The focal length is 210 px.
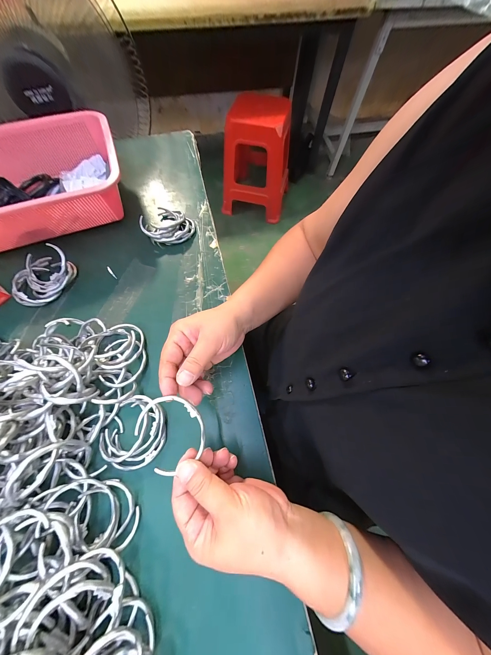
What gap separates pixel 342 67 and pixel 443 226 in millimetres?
2044

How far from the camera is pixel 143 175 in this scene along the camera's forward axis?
1.455 feet

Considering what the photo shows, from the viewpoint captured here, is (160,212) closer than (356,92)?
Yes

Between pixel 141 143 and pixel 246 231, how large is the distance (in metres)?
0.894

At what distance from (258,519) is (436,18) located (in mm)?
2046

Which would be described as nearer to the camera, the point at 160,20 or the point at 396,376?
the point at 396,376

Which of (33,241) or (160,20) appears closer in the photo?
(33,241)

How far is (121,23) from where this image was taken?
1.230 ft

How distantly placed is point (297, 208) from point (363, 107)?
111.1cm

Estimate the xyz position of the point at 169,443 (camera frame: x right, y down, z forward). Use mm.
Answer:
(-91, 139, 254)

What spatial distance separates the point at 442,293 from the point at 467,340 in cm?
3.2

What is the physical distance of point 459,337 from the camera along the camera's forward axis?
0.438 feet

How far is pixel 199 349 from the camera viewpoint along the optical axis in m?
0.216

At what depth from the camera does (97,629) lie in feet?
0.616

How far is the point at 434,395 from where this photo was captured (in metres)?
0.134

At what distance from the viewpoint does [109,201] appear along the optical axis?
1.116ft

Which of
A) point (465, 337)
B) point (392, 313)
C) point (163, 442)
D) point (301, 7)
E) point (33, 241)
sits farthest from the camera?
point (301, 7)

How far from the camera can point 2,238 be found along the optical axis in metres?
0.330

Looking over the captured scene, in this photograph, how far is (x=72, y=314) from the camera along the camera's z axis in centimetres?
31.8

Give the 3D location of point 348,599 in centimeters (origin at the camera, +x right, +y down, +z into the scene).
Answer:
(7.6, 20.1, 15.7)

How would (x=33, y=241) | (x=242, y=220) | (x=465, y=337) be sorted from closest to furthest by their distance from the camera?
(x=465, y=337)
(x=33, y=241)
(x=242, y=220)

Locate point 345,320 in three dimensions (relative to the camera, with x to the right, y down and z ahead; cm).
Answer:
(8.8, -0.6, 18.7)

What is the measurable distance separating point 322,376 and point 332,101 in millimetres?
2105
